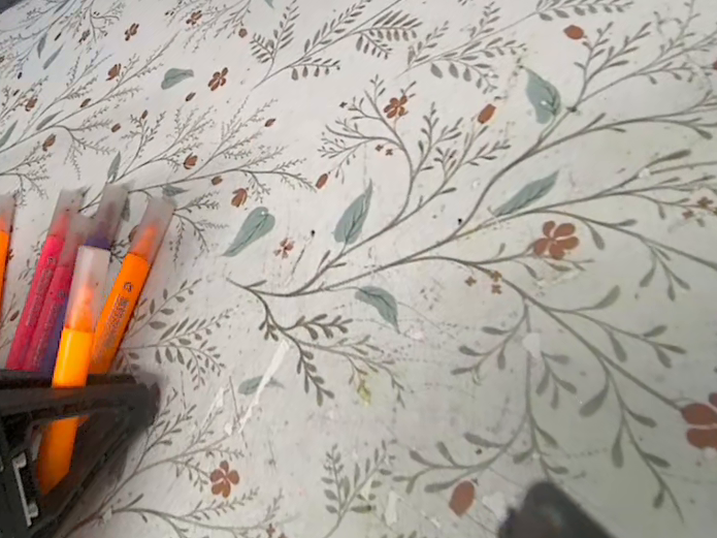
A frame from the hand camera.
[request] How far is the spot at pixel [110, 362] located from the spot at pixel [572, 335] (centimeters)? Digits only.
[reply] 22.8
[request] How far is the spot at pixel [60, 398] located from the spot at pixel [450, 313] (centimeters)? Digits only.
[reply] 16.7
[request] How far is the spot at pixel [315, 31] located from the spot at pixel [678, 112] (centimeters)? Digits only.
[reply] 20.4
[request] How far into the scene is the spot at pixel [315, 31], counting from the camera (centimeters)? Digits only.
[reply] 40.9
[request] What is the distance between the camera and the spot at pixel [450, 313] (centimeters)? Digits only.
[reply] 29.4
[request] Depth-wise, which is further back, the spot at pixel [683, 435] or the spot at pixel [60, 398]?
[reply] spot at pixel [60, 398]
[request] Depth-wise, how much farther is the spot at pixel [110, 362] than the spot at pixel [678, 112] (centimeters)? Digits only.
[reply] 8.1
